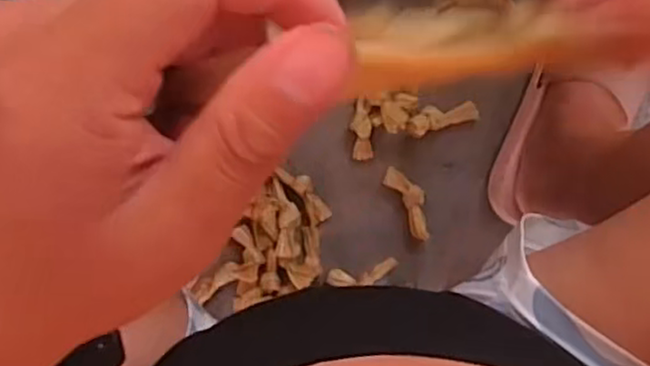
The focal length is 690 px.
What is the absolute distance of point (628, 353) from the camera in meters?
0.349

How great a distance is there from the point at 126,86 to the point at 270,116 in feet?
0.096

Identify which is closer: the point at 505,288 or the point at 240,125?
the point at 240,125

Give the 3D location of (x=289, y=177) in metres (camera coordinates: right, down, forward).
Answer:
(-0.036, -0.006, 0.700)

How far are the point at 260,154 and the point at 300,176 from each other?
0.557 m

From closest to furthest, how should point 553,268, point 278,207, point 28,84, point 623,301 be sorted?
point 28,84, point 623,301, point 553,268, point 278,207

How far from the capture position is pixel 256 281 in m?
0.707

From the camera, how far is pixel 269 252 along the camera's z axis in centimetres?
71.2

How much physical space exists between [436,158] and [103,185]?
23.31 inches

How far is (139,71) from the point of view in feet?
0.448

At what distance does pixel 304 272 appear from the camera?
0.711 m

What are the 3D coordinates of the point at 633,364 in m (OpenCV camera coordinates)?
(0.153, 0.090, 0.345)

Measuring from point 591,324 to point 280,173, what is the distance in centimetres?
38.8

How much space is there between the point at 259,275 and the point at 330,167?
13.3 cm

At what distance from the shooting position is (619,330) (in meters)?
0.356

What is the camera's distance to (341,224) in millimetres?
720

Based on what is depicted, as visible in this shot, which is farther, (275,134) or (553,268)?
(553,268)

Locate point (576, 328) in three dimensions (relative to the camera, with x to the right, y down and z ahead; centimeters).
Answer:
(13.5, 7.8, 37.4)

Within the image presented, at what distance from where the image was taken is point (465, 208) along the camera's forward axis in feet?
2.371

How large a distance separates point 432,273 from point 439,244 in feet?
0.104

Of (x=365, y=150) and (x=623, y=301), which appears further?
(x=365, y=150)

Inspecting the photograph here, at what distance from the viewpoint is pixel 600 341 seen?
1.186 feet

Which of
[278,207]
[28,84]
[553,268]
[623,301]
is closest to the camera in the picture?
[28,84]
